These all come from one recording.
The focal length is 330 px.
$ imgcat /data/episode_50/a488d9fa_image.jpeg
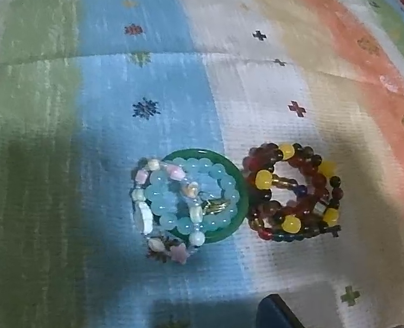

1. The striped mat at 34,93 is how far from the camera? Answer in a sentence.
The striped mat at 34,93 lies at roughly 10.0 in from the camera.
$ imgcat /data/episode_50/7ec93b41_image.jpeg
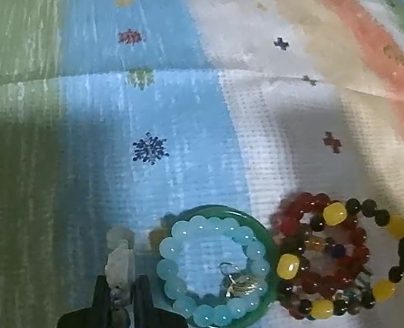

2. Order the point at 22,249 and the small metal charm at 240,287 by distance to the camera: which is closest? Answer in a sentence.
The point at 22,249 and the small metal charm at 240,287 differ in depth, and the closer of them is the point at 22,249.
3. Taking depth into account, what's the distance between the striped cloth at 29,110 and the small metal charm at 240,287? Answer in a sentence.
The 3D distance between the striped cloth at 29,110 and the small metal charm at 240,287 comes to 6.9 in.
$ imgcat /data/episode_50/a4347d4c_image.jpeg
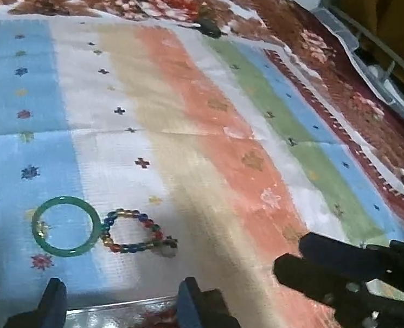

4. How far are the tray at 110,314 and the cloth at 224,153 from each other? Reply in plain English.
Straight-line distance, the tray at 110,314 to the cloth at 224,153: 12.8 in.
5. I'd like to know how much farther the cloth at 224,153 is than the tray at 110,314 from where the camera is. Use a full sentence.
The distance from the camera to the cloth at 224,153 minus the distance to the tray at 110,314 comes out to 10.9 in.
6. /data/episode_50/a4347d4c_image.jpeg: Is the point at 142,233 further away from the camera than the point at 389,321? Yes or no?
Yes
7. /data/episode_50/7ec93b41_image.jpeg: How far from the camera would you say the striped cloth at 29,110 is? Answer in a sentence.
The striped cloth at 29,110 is at a depth of 7.9 in.
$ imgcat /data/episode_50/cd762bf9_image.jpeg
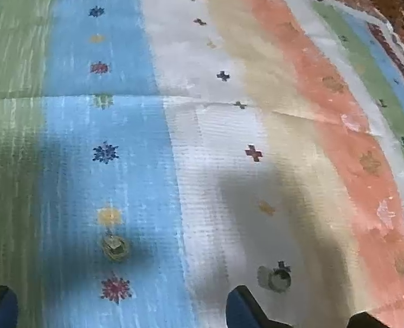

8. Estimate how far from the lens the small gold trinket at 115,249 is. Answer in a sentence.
The small gold trinket at 115,249 appears at a camera distance of 9.2 in.
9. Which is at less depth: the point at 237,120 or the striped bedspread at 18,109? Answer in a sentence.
Comparing how far the point at 237,120 and the striped bedspread at 18,109 are from the camera, the nearer is the striped bedspread at 18,109.
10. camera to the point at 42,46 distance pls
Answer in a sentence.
The point at 42,46 has a depth from the camera of 12.9 in.
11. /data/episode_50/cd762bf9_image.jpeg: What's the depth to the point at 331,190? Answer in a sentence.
The photo places the point at 331,190 at a depth of 13.6 in.
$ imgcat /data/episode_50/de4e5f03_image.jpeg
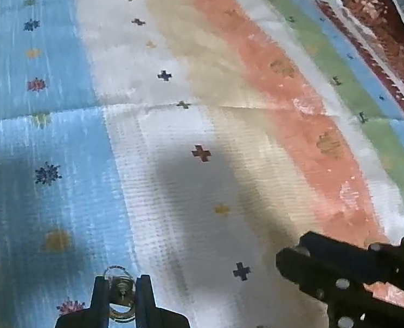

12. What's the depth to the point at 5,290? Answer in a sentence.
From where the picture was taken, the point at 5,290 is about 7.5 in away.
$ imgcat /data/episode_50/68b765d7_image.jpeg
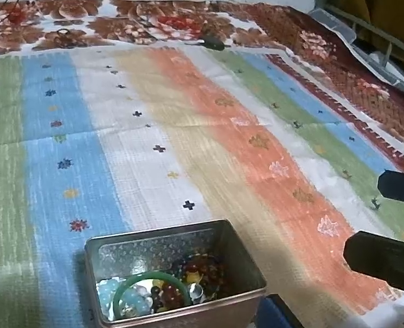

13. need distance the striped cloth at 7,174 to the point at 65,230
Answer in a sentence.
From the striped cloth at 7,174 to the point at 65,230 it is 5.2 in.
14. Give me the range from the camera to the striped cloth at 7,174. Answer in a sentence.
The distance between the lens and the striped cloth at 7,174 is 15.5 in.
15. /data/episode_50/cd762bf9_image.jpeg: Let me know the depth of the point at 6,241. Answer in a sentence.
From the lens, the point at 6,241 is about 8.1 in away.
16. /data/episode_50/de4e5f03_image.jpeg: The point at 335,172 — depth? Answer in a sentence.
From the lens, the point at 335,172 is about 15.3 in away.
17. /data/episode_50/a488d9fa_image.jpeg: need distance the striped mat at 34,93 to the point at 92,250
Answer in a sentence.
distance from the striped mat at 34,93 to the point at 92,250 is roughly 5.8 in
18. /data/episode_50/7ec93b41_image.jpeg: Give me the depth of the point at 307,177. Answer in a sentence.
The camera is separated from the point at 307,177 by 9.0 in.
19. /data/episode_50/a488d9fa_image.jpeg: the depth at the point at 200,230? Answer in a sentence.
Along the camera's viewing axis, the point at 200,230 is 8.5 in out.
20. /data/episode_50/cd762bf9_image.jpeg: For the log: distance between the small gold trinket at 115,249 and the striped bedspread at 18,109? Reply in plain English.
Straight-line distance, the small gold trinket at 115,249 to the striped bedspread at 18,109: 6.3 in.
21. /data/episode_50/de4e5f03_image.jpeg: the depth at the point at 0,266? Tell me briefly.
The scene depth at the point at 0,266 is 7.8 in.
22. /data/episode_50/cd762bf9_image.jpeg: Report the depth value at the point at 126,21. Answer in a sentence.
The range from the camera to the point at 126,21 is 15.5 in.
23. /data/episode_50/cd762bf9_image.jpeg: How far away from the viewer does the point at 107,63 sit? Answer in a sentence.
The distance from the camera to the point at 107,63 is 13.4 in.
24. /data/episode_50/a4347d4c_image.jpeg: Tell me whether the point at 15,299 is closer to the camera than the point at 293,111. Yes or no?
Yes
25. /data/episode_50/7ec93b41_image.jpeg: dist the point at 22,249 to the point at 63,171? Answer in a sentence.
The point at 22,249 and the point at 63,171 are 2.1 in apart.
